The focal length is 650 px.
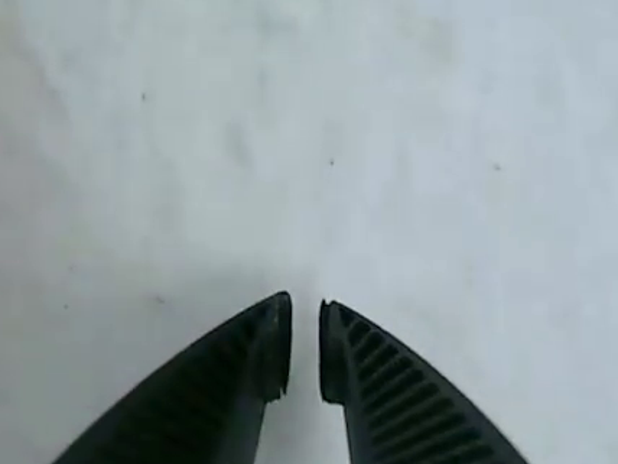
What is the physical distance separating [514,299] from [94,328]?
0.358 feet

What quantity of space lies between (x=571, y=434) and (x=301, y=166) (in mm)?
99

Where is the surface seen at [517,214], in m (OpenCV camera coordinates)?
(0.056, -0.005, 0.173)

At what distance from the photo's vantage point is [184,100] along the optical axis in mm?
175

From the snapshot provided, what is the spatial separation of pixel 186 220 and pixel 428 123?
0.07 m

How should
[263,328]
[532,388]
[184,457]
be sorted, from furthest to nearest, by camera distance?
[532,388] > [263,328] > [184,457]

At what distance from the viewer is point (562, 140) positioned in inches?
6.92

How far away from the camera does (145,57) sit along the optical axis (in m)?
0.18

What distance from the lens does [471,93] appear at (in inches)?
6.96

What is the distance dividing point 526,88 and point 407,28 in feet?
0.12

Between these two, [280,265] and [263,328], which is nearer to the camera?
[263,328]

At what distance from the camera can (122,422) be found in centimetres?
10.0

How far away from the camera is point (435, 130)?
17.4cm

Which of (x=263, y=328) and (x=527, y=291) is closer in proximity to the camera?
(x=263, y=328)

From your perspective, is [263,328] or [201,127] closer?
[263,328]

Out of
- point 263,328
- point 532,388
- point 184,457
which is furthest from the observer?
point 532,388

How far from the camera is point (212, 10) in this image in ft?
0.59

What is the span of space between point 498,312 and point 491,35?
7.6cm

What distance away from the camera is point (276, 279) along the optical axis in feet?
0.56

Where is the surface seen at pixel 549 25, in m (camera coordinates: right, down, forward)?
(0.065, -0.056, 0.176)

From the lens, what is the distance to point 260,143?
17.4 cm

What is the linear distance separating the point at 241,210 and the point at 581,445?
107 mm

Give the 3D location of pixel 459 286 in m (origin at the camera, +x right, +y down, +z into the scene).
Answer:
(0.040, 0.015, 0.170)
